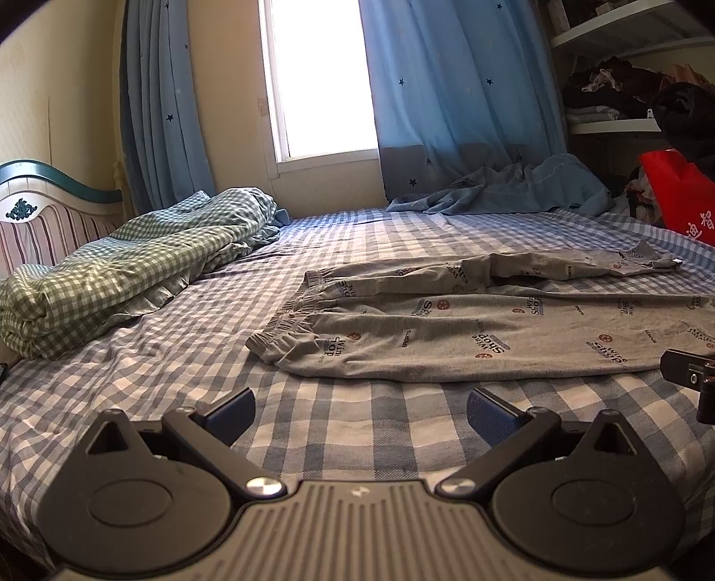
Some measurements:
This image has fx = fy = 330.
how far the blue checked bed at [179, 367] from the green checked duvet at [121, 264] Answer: 39.9 cm
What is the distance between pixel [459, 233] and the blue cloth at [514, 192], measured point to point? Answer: 58.8 cm
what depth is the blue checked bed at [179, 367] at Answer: 35.4 cm
